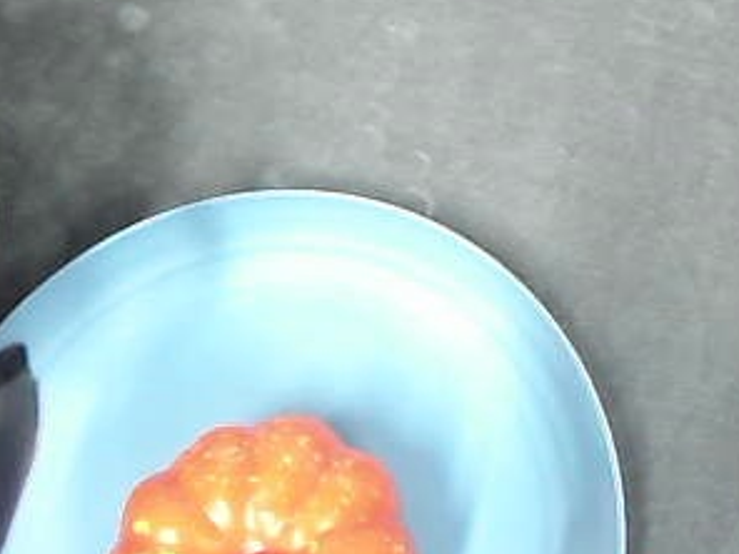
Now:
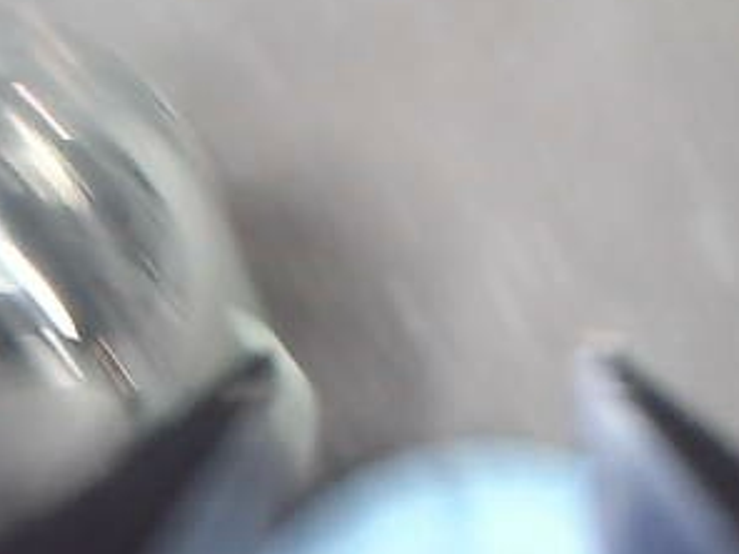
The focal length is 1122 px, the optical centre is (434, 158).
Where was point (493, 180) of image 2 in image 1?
out of view
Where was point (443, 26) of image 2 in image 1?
out of view
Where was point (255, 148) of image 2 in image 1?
out of view
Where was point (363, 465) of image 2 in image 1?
[106, 224]
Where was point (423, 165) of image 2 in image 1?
out of view
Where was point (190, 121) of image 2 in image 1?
out of view
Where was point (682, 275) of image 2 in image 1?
out of view
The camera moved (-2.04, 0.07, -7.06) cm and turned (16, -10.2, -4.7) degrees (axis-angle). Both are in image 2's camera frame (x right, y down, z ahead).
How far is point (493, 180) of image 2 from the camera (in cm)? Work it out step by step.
In image 1: out of view, so can't triangulate
Estimated depth ≈ 54.8 cm
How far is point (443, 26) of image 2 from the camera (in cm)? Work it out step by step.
In image 1: out of view, so can't triangulate
Estimated depth ≈ 63.7 cm
